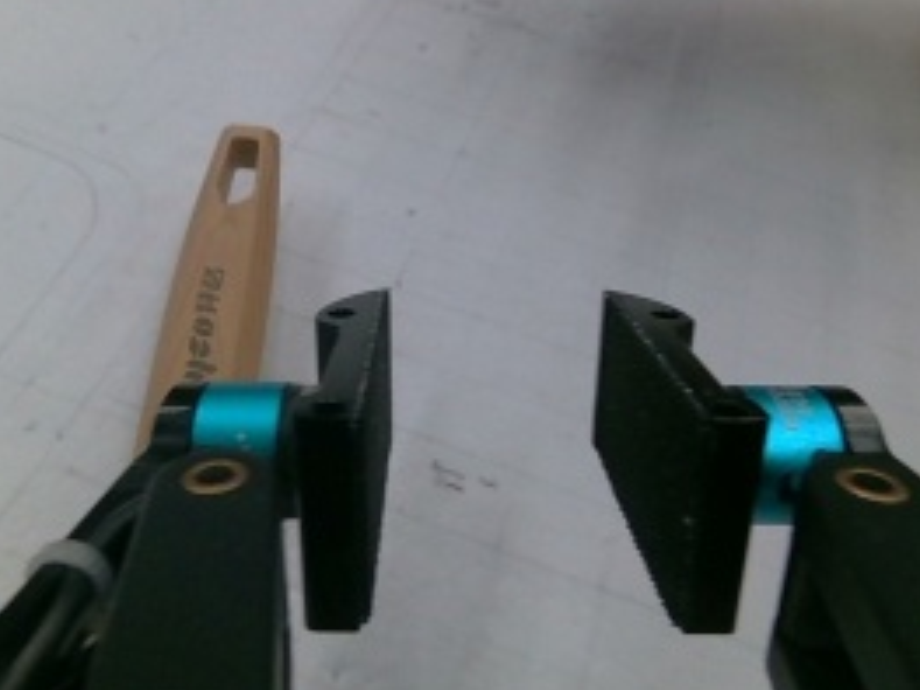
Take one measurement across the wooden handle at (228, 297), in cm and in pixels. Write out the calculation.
Physical size ≈ 2.2 cm
Endpoints: (171, 284), (267, 306)
Size in the image = √((267 − 171)² + (306 − 284)²) = 98 px
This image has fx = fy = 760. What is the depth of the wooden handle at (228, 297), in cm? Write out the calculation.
Distance = focal length × physical size / size in the image = 760 × 2.2 / 98 = 17.1 cm
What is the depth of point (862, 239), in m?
0.25
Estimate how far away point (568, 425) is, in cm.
19.1
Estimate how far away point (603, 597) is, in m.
0.17
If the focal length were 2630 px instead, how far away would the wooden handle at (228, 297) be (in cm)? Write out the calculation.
Distance = focal length × physical size / size in the image = 2630 × 2.2 / 98 = 59.0 cm
